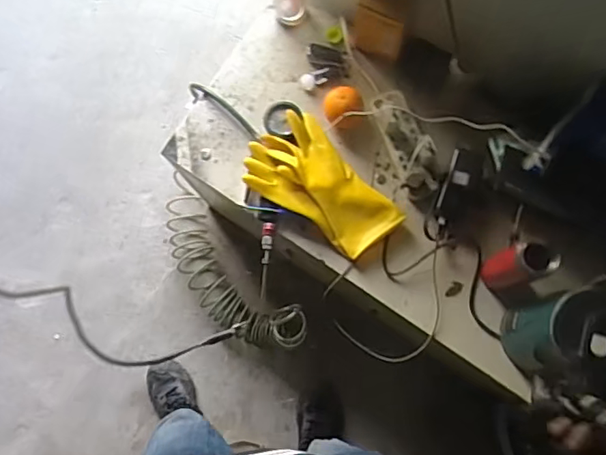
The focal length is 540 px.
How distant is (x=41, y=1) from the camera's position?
136.1cm

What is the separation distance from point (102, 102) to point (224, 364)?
701 mm

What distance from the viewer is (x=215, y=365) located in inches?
45.58

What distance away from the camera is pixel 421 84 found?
92.2 centimetres

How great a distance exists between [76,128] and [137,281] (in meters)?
0.412

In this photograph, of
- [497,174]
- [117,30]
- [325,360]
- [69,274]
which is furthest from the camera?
[117,30]

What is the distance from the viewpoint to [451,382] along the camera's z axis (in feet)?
3.317

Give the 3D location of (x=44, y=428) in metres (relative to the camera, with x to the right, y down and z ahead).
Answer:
(-0.570, 0.442, 1.162)

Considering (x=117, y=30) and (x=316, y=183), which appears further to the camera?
(x=117, y=30)

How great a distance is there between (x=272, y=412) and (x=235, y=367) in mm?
123

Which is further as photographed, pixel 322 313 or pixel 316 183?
pixel 322 313

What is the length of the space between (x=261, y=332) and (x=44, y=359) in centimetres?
50.3

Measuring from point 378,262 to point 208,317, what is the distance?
45.4 cm

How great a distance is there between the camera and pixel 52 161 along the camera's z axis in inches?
50.57

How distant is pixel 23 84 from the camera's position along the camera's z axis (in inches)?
51.95

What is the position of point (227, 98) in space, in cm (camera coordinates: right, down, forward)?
(-13.7, -23.2, 96.9)

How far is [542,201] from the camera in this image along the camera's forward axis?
0.753 metres

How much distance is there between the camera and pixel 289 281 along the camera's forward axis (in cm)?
127.8

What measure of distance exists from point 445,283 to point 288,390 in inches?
18.27

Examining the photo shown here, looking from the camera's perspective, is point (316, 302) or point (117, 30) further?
point (117, 30)

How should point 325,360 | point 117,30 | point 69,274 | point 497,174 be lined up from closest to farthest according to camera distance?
point 497,174 < point 325,360 < point 69,274 < point 117,30

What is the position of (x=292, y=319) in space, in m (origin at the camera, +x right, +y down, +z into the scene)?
(-0.019, 0.160, 0.942)

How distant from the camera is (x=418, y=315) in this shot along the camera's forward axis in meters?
0.850
